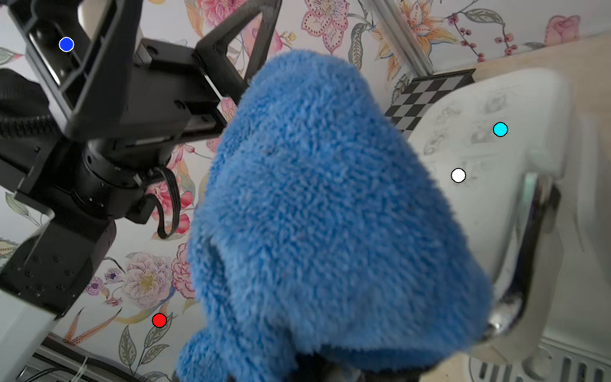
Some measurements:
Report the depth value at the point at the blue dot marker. Somewhere near 4.1 inches.
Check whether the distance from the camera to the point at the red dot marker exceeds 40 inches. no
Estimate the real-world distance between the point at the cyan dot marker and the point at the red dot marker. About 27.5 inches, straight-line.
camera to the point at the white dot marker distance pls 7.5 inches.
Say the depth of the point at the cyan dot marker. The point at the cyan dot marker sits about 7.6 inches away.
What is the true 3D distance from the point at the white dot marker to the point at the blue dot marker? About 8.7 inches.
